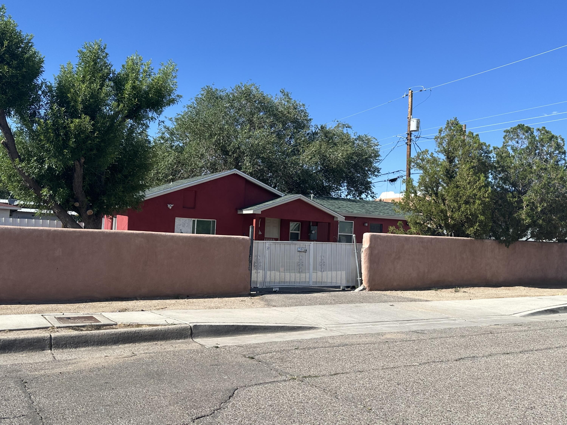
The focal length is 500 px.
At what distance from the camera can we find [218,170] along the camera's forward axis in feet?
103

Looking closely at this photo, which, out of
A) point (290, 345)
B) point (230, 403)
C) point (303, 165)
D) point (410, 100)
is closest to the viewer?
point (230, 403)

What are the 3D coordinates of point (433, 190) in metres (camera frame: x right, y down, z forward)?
(5.60, -0.82, 18.55)

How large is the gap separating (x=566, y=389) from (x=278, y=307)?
655cm

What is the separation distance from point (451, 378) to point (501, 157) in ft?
50.8

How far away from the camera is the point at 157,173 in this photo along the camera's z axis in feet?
103

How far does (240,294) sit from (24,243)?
17.0 feet

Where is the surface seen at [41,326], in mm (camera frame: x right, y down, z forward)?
(-3748, 1767, 7668)

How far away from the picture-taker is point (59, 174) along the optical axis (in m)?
12.4

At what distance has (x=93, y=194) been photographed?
13180mm

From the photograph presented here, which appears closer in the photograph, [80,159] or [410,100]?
[80,159]

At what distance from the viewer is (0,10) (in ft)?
38.9

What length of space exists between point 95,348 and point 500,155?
1742 cm

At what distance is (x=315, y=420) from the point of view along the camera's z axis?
4.59 m

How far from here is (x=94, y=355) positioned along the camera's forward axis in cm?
683

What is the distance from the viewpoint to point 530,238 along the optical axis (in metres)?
21.4

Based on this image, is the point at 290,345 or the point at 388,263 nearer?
the point at 290,345

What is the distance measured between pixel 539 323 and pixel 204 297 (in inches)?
310

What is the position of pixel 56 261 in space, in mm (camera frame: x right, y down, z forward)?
(-4793, 1042, 10477)

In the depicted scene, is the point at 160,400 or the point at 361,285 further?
the point at 361,285

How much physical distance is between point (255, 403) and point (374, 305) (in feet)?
26.4

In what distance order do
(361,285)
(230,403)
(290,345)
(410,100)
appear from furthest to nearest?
(410,100), (361,285), (290,345), (230,403)

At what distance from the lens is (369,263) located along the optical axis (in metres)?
15.0
